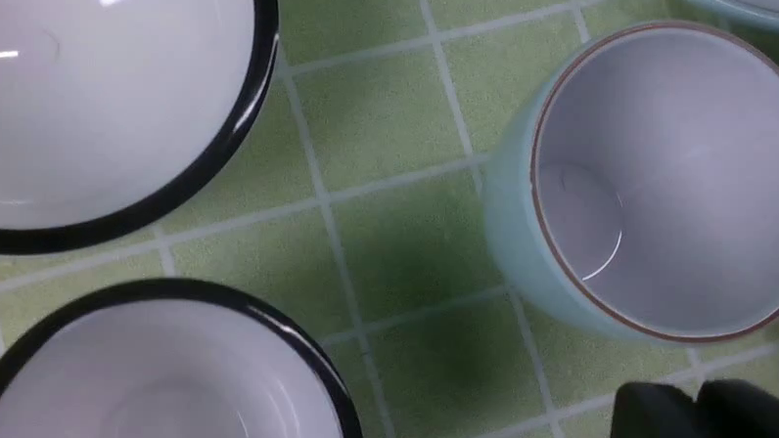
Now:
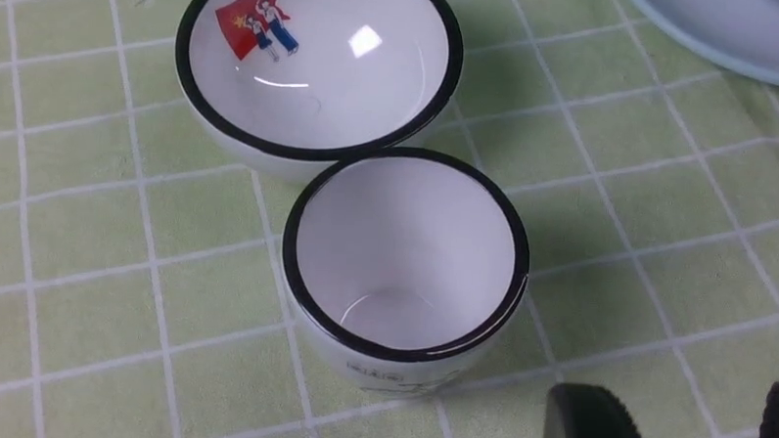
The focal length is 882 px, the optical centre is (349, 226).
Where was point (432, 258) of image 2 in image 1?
[226, 369]
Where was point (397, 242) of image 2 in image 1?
[173, 354]
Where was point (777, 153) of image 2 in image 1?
hidden
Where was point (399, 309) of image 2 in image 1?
[185, 411]
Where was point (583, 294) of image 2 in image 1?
[443, 354]
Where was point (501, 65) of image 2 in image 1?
out of view
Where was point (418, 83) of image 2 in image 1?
[208, 51]
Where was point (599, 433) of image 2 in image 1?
on the gripper
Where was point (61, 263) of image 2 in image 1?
out of view
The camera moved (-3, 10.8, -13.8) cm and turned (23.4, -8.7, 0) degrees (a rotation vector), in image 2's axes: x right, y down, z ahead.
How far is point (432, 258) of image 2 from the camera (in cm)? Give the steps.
Same point in image 1: (226, 369)
Lens distortion: small
With the camera's turn undone = (226, 369) rotated by (-23.4, 8.7, 0) degrees = (353, 787)
Disparity in y = 787 − 258 = 529 px
Pixels from centre = 787 − 226 = 561 px
Depth = (focal length × move down − pixels from centre × move ahead) / disparity = (882 × 10.8 − 561 × (-13.8)) / 529 = (9525.6 − (-7741.8)) / 529 = 17267.4 / 529 = 32.6 cm
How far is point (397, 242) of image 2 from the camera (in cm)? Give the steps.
Same point in image 1: (173, 354)
Lens distortion: small
With the camera's turn undone = (173, 354) rotated by (-23.4, 8.7, 0) degrees = (294, 763)
Disparity in y = 763 − 242 = 521 px
Pixels from centre = 763 − 226 = 537 px
Depth = (focal length × move down − pixels from centre × move ahead) / disparity = (882 × 10.8 − 537 × (-13.8)) / 521 = (9525.6 − (-7410.6)) / 521 = 16936.2 / 521 = 32.5 cm
